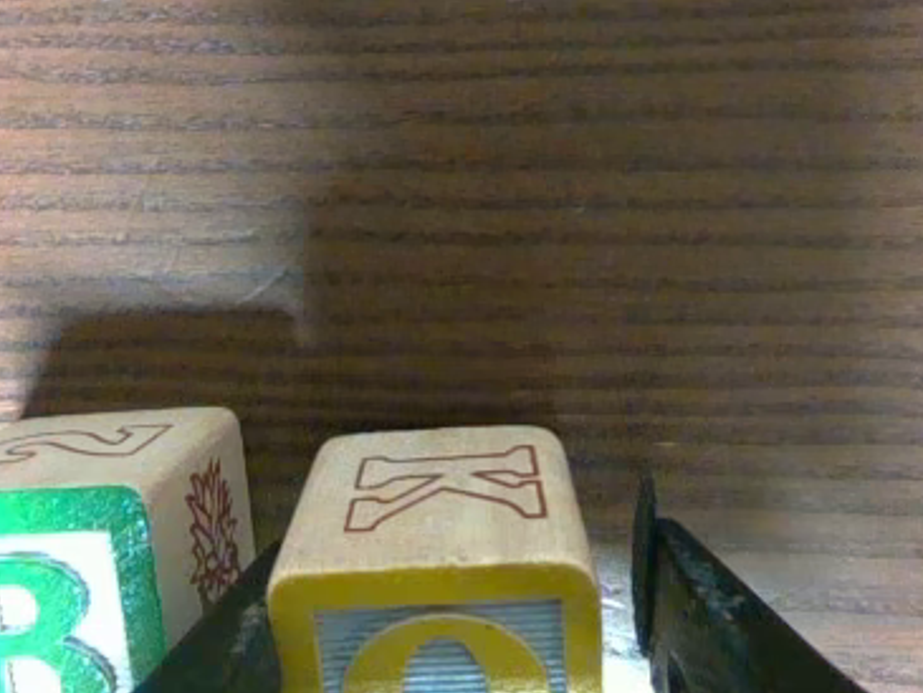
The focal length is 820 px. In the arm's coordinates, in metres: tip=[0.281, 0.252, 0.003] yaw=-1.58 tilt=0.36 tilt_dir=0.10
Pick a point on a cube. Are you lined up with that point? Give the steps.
Cube: at (433, 588)
Spot straight below the gripper: (456, 609)
Offset right in the image: about -0.001 m
Offset up in the image: about 0.012 m
Image right, in the arm's axes = (cos(yaw), sin(yaw)) = (cos(-1.58), sin(-1.58)) = (-0.009, -1.000)
Image up, in the arm's axes = (-sin(yaw), cos(yaw)) = (1.000, -0.009)
Move = offset right * image right + offset up * image up = -0.001 * (-0.009, -1.000) + 0.012 * (1.000, -0.009) = (0.012, 0.001) m
New position = tip + move = (0.281, 0.252) + (0.012, 0.001) = (0.293, 0.253) m
Distance to move = sqrt(0.012^2 + 0.001^2) = 0.012 m
Lined up (within 0.02 m)? 0.012 < 0.02, so yes
